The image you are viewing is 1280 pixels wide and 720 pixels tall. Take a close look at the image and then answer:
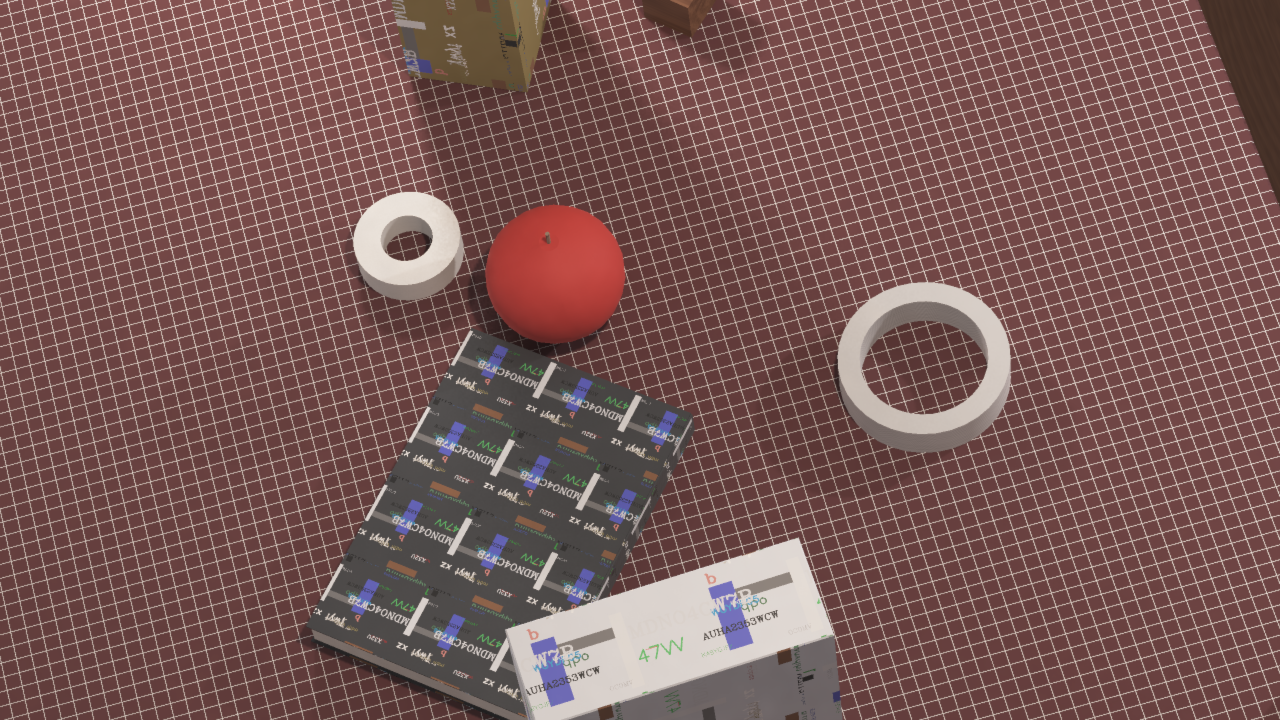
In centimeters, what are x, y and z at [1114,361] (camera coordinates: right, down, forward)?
(28.2, 0.1, 259.0)

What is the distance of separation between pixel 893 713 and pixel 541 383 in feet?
0.963

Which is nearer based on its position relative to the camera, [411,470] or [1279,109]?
[411,470]

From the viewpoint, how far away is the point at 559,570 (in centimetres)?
253.0

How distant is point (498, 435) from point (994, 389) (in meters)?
0.293

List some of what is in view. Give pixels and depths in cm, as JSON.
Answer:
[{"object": "book", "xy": [498, 520], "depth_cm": 254.9}]

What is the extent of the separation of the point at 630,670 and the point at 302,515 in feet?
1.187

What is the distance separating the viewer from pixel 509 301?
2.578m

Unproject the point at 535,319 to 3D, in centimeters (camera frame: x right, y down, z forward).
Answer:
(-6.2, -2.4, 257.6)

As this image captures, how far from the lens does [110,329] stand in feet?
8.714

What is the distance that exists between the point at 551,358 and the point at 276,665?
25.3 cm

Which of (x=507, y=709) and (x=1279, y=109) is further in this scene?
(x=1279, y=109)

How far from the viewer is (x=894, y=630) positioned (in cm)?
251.8

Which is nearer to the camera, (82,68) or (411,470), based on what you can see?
(411,470)

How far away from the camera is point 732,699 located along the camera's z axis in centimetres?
232.0

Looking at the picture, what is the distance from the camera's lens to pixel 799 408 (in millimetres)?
2592

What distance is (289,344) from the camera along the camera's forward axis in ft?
8.665

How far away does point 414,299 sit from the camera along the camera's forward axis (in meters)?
2.648
